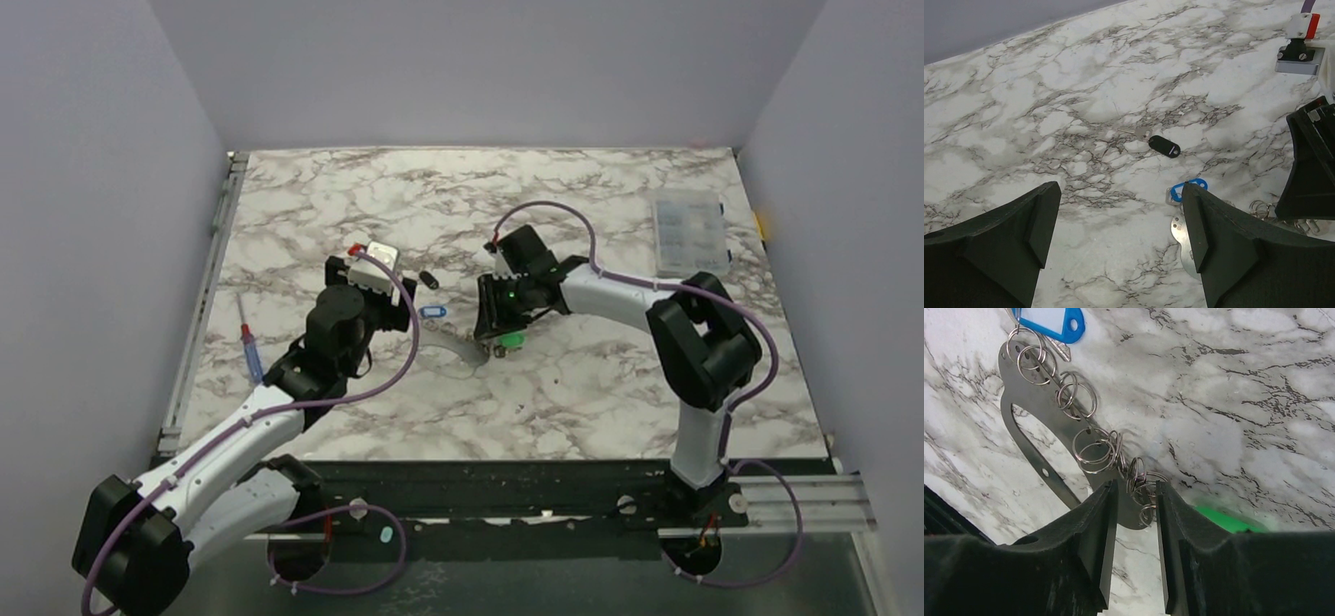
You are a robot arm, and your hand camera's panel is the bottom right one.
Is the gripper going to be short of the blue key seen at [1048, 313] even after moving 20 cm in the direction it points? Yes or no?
no
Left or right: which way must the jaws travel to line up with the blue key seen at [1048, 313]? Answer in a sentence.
For the blue key seen at [1048, 313], it's left.
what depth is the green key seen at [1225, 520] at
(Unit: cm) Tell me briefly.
14.4 cm from the camera.
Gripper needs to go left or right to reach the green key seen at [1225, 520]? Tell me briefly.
Right, as far as I can tell.
